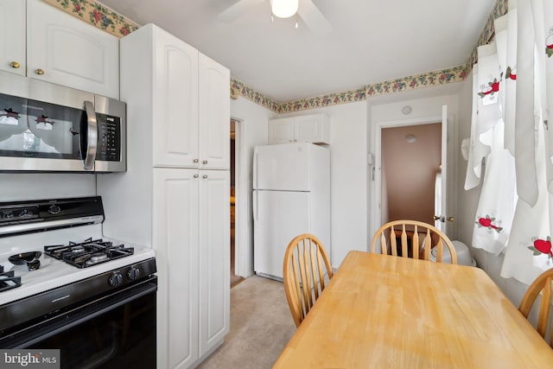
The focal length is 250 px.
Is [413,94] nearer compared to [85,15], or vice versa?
[85,15]

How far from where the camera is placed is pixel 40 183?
1.38 metres

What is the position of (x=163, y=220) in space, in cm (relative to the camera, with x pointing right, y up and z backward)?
(-65, -21, -143)

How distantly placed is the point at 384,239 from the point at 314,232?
1.22 meters

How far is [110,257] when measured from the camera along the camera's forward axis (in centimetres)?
124

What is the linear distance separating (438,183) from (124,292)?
476 cm

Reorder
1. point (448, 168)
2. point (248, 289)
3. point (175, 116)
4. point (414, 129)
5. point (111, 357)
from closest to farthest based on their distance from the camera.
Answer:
point (111, 357) < point (175, 116) < point (448, 168) < point (248, 289) < point (414, 129)

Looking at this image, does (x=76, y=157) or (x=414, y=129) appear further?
(x=414, y=129)

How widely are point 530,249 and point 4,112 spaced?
2287mm

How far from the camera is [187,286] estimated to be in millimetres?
1569

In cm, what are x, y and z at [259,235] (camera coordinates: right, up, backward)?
(-22, -66, -320)

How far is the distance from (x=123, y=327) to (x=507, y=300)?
1719 mm

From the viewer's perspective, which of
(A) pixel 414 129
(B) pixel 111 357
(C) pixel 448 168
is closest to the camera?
(B) pixel 111 357

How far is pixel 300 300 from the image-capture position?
1.10m

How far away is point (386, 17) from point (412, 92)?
4.46 feet

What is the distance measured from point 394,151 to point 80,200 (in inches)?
191

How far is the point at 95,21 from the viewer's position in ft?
5.49

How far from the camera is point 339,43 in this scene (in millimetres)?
2156

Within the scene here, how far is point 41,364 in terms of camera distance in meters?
0.95

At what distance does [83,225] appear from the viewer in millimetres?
1523

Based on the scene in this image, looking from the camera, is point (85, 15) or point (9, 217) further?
point (85, 15)

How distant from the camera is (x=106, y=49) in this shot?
4.88 ft

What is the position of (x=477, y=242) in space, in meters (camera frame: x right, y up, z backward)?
(1.25, -0.36, -1.54)
